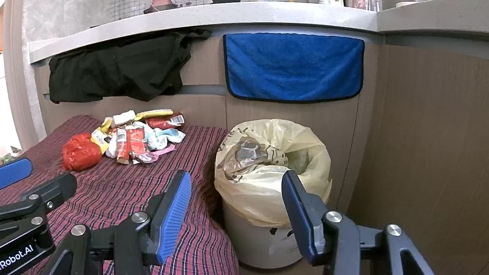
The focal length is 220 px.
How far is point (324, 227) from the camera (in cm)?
7.2
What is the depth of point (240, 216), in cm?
38.1
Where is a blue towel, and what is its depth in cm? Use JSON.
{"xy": [267, 67], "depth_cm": 52.2}
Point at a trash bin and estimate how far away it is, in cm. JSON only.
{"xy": [253, 157], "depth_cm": 41.0}
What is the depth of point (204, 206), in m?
0.404
